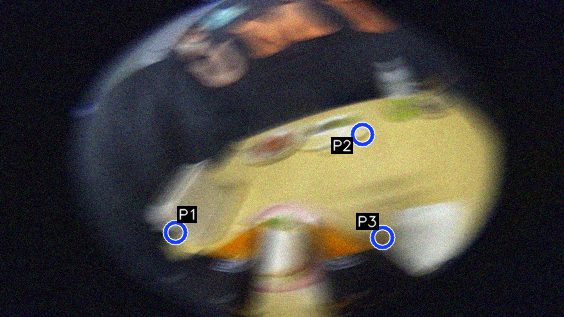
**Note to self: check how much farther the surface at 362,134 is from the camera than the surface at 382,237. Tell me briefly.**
Relative to the surface at 382,237, the surface at 362,134 is further back by 191 mm.

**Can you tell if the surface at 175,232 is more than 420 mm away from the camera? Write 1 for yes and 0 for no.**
1

